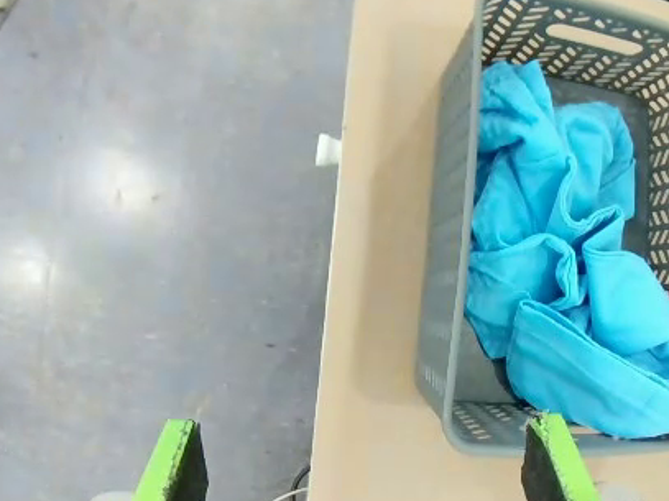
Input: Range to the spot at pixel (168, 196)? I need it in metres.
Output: It's roughly 1.30 meters from the lens.
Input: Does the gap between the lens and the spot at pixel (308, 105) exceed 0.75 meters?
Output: yep
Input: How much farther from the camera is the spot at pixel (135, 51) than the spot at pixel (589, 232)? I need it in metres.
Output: Approximately 0.92 meters.
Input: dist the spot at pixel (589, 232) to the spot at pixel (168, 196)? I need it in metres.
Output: Best guess: 1.07 meters.
